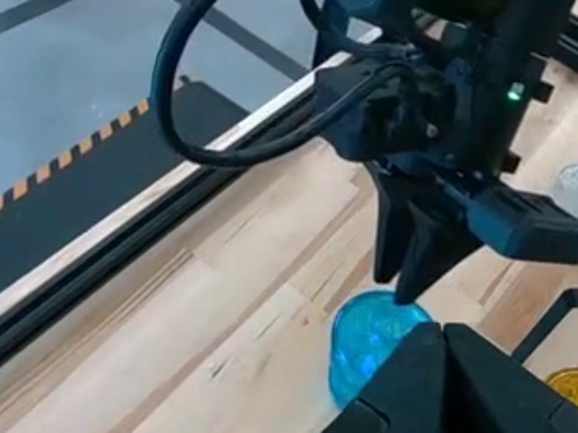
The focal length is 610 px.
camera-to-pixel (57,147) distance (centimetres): 169.0
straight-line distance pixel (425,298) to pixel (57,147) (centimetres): 141.4
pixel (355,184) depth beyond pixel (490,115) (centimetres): 26.1
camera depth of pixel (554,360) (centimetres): 45.6
